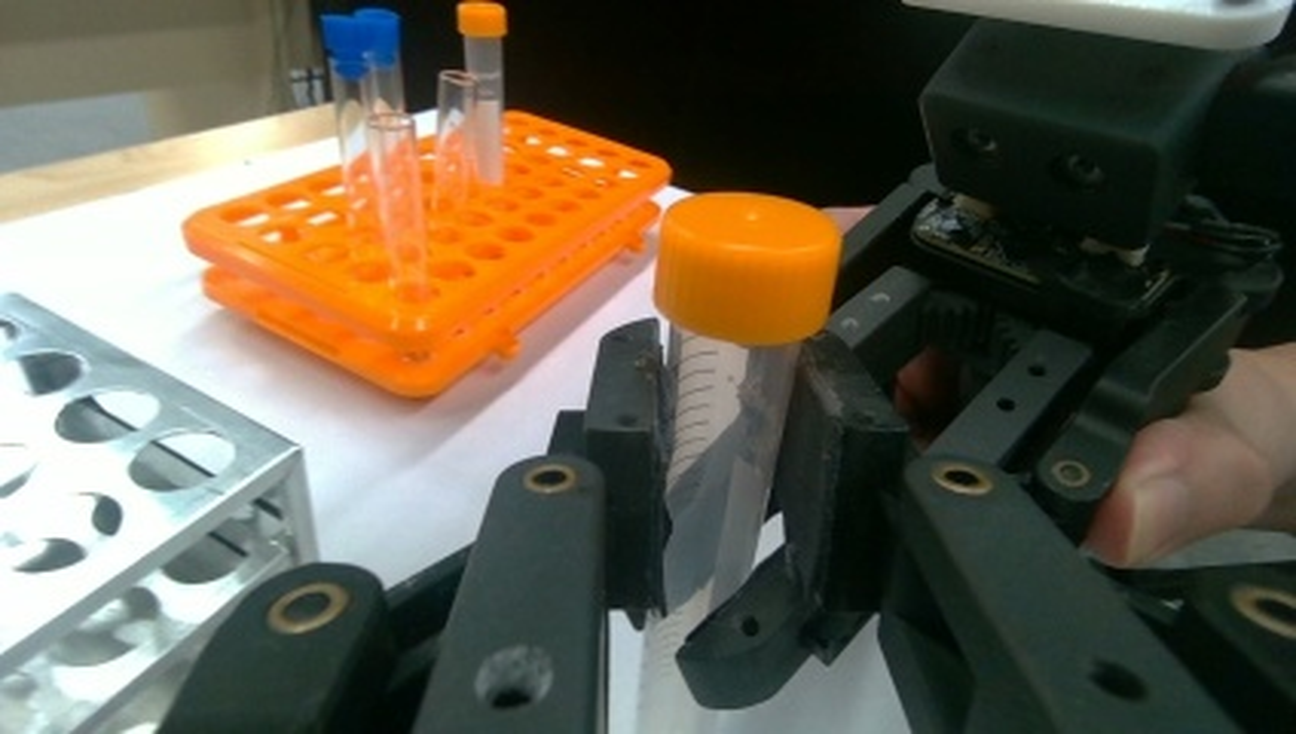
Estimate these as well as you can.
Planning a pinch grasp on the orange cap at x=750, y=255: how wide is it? 2.1 cm
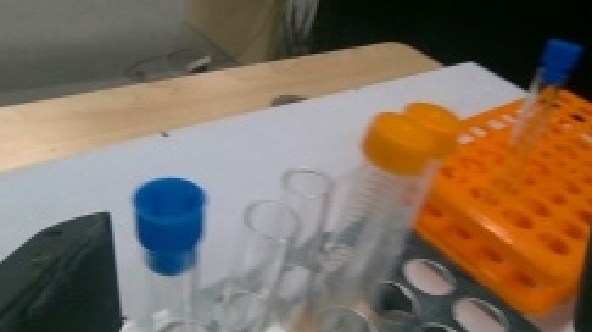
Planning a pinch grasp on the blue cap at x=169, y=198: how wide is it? 1.3 cm
